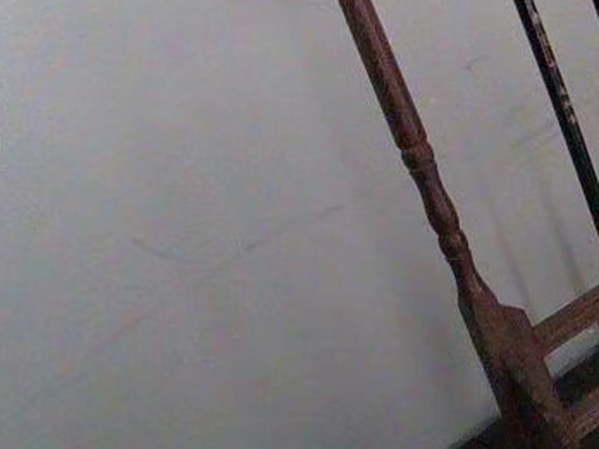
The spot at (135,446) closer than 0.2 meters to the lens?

No

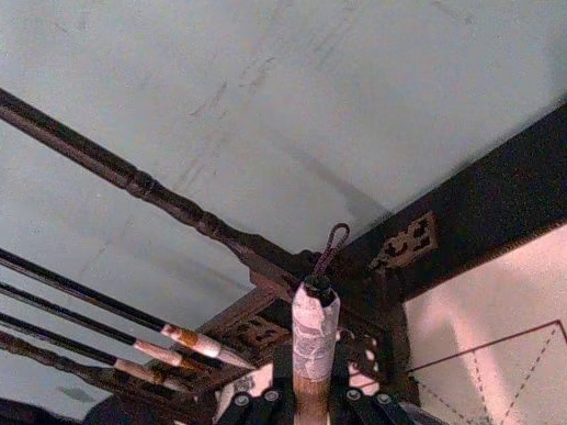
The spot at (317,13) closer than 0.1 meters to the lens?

No

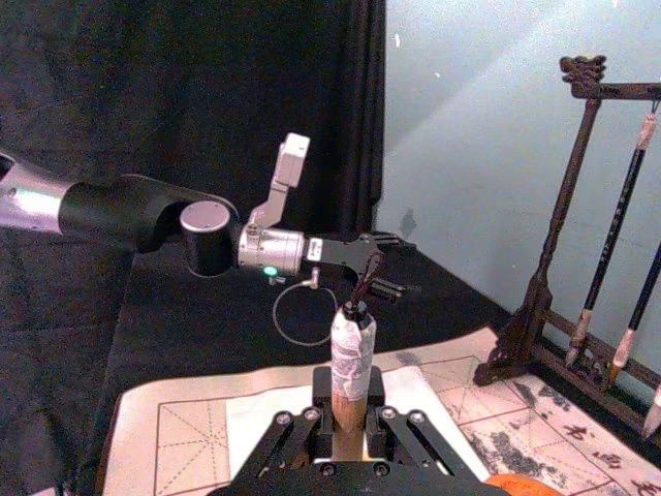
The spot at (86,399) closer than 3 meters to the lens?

Yes

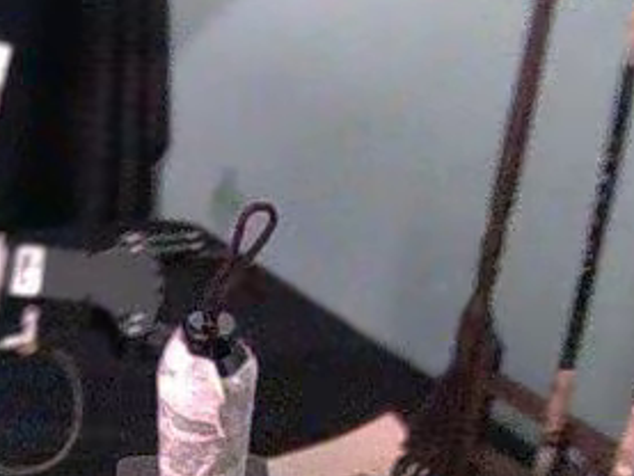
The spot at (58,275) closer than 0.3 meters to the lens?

No

